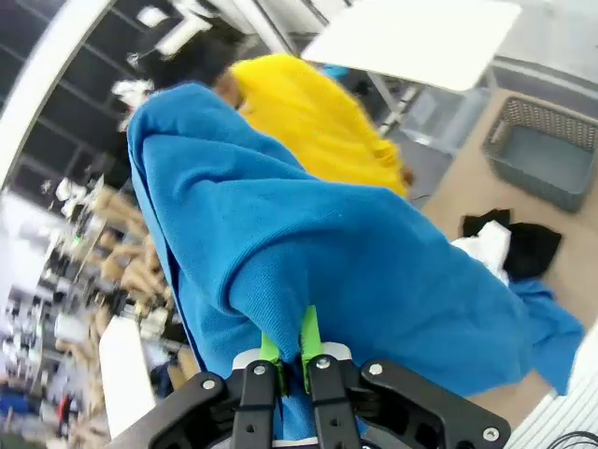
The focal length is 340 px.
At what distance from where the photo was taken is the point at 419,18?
1326 millimetres

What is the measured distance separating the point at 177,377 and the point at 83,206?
292.3 centimetres

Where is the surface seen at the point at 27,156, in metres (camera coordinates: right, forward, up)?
(-4.512, 4.262, 1.169)

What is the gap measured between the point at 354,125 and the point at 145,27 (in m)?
5.27

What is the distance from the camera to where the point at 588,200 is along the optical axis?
63.1cm

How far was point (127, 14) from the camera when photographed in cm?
418.1

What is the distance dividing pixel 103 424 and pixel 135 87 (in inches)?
174.22

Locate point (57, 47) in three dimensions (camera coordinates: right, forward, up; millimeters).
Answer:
(-3785, 3794, 2822)

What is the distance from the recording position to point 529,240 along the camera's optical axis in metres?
0.66

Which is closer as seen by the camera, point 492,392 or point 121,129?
point 492,392

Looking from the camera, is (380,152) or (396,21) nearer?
(380,152)

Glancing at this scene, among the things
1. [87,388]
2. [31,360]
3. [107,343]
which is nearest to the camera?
[107,343]

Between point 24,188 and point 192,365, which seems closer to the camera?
point 192,365

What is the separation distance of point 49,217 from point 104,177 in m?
1.25

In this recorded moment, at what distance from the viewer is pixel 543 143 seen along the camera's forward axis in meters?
0.76

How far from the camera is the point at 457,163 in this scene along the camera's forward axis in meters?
0.94

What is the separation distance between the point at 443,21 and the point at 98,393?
4.91 m

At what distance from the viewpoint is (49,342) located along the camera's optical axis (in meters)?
4.39

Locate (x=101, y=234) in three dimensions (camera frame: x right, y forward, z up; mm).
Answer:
(-2422, 3686, -92)

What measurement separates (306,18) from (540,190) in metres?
3.32

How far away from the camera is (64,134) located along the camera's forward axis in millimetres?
4513

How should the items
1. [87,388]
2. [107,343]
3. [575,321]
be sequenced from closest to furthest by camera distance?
[575,321] → [107,343] → [87,388]

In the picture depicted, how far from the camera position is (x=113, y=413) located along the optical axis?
1.63m
